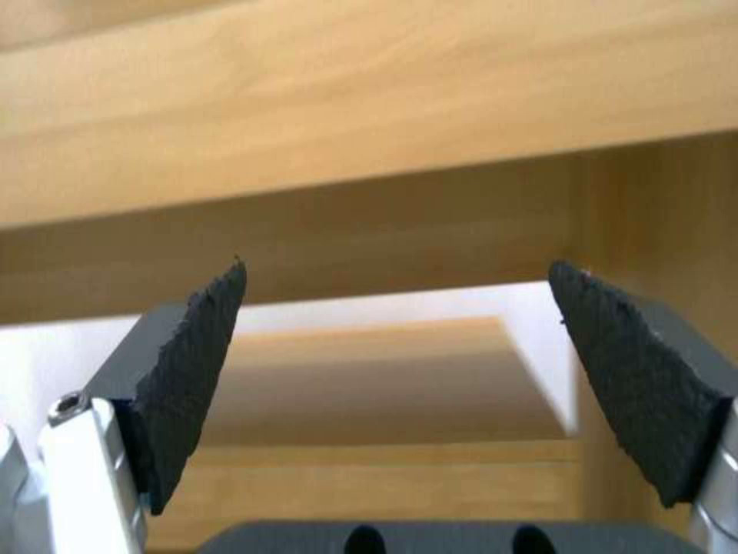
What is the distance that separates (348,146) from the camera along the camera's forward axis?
0.216 m

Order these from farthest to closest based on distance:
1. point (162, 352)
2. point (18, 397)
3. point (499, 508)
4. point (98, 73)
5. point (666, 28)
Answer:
point (18, 397), point (499, 508), point (98, 73), point (666, 28), point (162, 352)

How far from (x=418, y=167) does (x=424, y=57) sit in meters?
0.044

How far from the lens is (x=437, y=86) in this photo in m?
0.203

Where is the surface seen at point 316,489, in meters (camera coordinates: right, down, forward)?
(-0.062, 0.181, 0.419)

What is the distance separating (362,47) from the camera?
0.205 meters

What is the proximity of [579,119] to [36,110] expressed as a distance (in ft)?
1.086

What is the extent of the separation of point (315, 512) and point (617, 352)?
0.392m

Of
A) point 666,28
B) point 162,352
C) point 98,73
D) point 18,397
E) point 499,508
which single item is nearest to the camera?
point 162,352

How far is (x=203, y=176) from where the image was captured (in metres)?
0.234

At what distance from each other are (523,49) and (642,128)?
6.8 centimetres

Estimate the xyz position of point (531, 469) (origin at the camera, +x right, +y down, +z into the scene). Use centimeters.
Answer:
(16.1, 14.7, 37.4)

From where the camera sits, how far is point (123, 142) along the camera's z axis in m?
0.235

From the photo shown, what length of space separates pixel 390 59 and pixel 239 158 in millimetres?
100

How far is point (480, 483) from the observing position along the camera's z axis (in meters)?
0.385

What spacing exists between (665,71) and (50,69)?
0.355m

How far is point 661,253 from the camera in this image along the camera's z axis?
0.355 metres

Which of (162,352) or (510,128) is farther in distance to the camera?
(510,128)

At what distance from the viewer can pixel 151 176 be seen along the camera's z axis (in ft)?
0.781

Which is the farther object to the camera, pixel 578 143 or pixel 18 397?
pixel 18 397

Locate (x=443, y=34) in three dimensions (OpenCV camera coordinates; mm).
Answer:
(38, -96, 198)

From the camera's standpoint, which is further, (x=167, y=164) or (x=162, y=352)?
(x=167, y=164)

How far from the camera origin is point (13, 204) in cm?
25.6
